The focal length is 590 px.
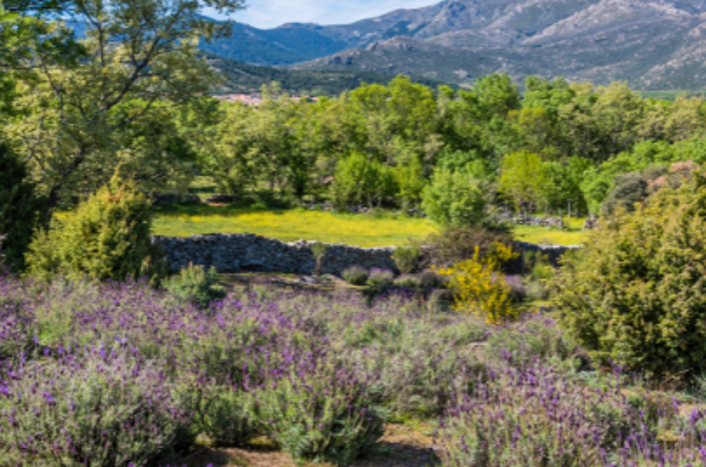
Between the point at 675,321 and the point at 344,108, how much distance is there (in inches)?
2082

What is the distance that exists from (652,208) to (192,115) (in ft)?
45.8

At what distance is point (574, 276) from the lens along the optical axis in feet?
27.9

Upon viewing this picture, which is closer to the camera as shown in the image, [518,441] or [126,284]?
[518,441]

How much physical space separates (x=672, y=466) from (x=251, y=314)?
443cm

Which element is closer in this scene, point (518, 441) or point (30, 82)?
point (518, 441)

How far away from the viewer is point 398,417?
21.0 feet

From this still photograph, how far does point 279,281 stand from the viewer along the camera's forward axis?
20575mm

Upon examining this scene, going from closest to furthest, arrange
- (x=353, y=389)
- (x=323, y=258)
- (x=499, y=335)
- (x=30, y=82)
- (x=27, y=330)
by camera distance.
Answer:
1. (x=353, y=389)
2. (x=27, y=330)
3. (x=499, y=335)
4. (x=30, y=82)
5. (x=323, y=258)

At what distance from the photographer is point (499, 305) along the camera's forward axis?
43.8 feet

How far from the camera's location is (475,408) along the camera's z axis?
14.2ft

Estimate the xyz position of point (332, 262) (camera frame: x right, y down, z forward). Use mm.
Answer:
(-954, 1291, 26518)

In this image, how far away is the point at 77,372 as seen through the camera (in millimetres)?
4113

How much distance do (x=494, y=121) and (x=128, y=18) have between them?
50.8 meters

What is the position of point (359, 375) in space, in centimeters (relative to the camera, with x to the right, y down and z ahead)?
(6, 118, 489)

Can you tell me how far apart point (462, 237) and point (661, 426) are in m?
18.2

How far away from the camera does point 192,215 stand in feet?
129

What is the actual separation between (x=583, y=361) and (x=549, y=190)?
147ft

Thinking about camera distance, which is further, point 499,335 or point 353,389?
point 499,335

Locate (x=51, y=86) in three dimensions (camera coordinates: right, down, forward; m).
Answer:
(-7.98, -3.90, 15.29)

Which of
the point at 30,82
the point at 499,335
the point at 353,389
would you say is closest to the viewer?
the point at 353,389

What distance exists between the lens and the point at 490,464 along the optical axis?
3791 mm

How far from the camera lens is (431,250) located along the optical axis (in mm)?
26206
